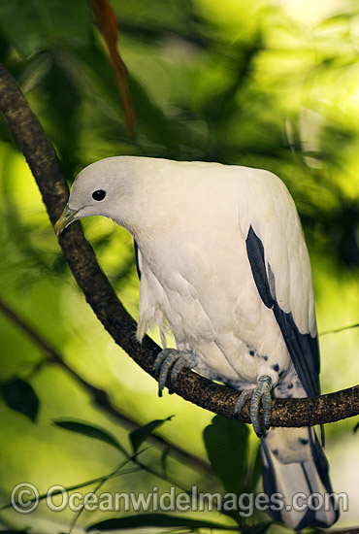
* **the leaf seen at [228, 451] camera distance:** 65.7 cm
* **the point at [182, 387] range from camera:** 59.3 cm
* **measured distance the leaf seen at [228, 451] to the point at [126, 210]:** 22.1 cm
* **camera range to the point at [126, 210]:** 57.6 cm
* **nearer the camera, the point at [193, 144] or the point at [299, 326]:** the point at [299, 326]
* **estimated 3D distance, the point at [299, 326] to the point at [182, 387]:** 9.7 cm
